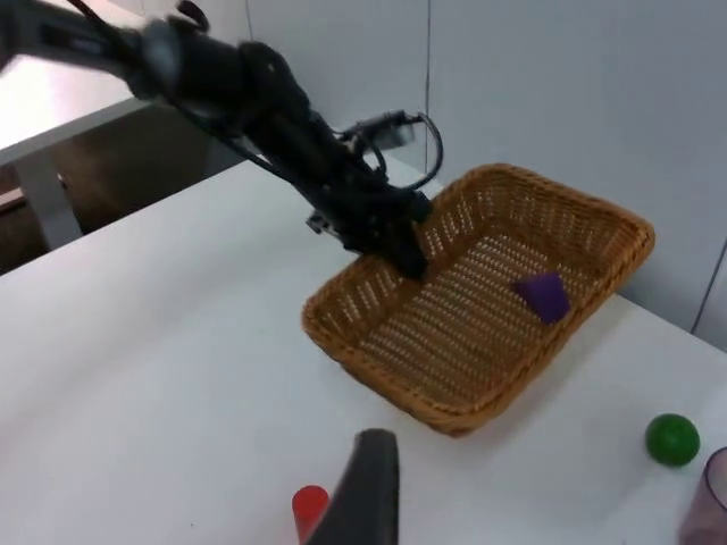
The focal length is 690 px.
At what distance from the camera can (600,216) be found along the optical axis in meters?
0.713

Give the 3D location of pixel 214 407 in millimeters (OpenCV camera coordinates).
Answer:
(-147, 114, 690)

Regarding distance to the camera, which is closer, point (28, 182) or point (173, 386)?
point (173, 386)

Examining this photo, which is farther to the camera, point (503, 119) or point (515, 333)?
point (503, 119)

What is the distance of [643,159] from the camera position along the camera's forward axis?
28.37 inches

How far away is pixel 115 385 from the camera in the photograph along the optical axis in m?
0.716

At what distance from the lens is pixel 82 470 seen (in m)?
0.641

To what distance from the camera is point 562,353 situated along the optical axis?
28.62 inches

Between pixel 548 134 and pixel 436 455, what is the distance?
0.397 m

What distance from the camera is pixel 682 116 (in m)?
0.666

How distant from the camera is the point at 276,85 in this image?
1.813 feet

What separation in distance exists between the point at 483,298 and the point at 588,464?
0.215 metres

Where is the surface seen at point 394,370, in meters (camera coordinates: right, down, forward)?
(0.033, 0.079, 0.694)

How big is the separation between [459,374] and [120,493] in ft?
1.095

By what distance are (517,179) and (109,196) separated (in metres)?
1.665

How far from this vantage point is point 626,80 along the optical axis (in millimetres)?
691

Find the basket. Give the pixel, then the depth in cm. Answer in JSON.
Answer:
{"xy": [454, 376], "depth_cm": 68.9}

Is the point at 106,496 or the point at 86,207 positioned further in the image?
the point at 86,207
